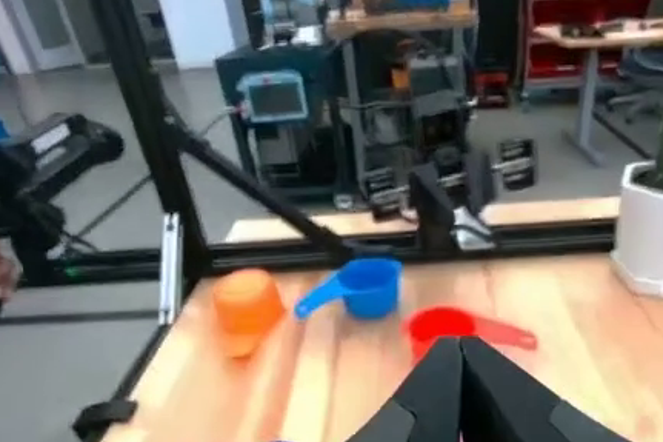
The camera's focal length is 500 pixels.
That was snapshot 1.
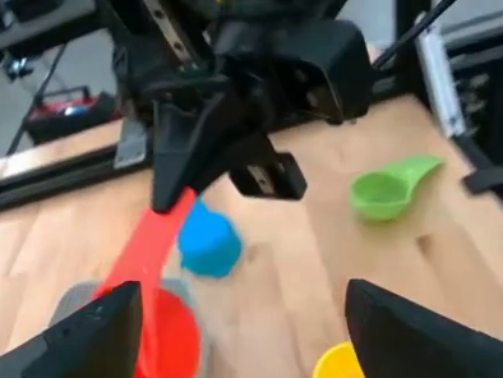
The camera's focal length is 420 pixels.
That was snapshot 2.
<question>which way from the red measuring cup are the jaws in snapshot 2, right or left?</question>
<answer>Right</answer>
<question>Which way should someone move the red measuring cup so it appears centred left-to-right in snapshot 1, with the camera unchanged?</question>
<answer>Left</answer>
